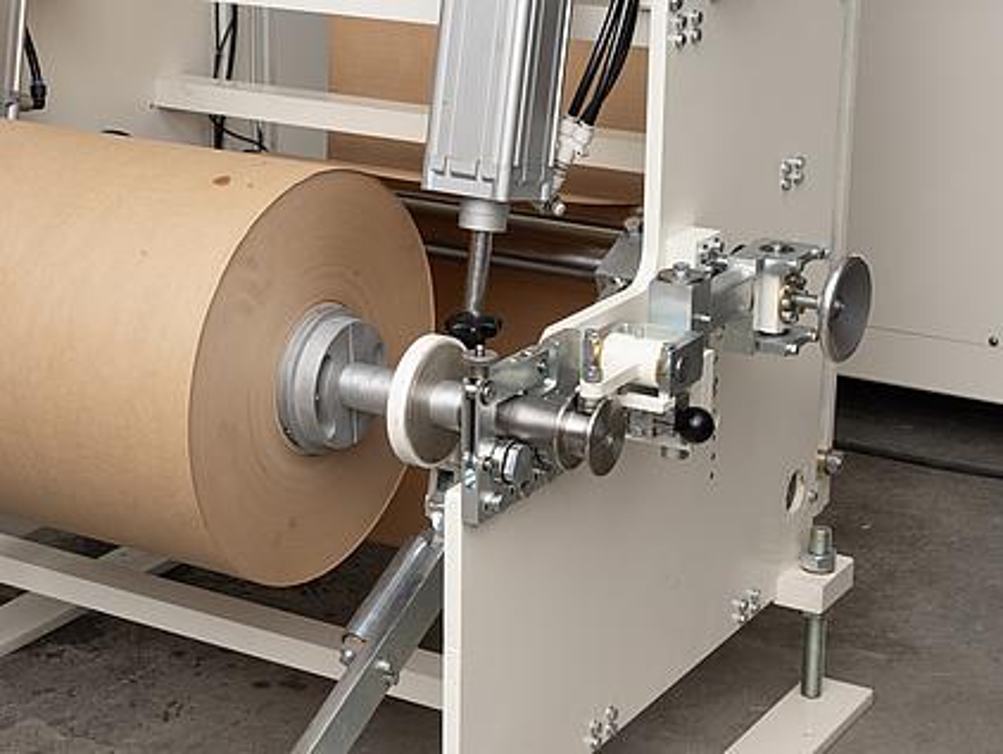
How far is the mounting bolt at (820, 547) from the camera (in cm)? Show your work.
Edges: (826, 525), (816, 574)
True size ≈ 7.5 cm
Size in the image = √((826 − 816)² + (574 − 525)²) = 50 px
Focal length ≈ 2080 px
Distance = focal length × true size / size in the image = 2080 × 7.5 / 50 = 312.0 cm
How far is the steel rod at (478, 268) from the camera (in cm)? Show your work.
Edges: (482, 231), (472, 315)
True size ≈ 9.6 cm
Size in the image = √((482 − 472)² + (315 − 231)²) = 85 px
Distance = focal length × true size / size in the image = 2080 × 9.6 / 85 = 234.9 cm
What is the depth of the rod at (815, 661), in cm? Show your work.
Edges: (816, 614), (811, 699)
True size ≈ 13.1 cm
Size in the image = √((816 − 811)² + (699 − 614)²) = 85 px
Distance = focal length × true size / size in the image = 2080 × 13.1 / 85 = 320.6 cm
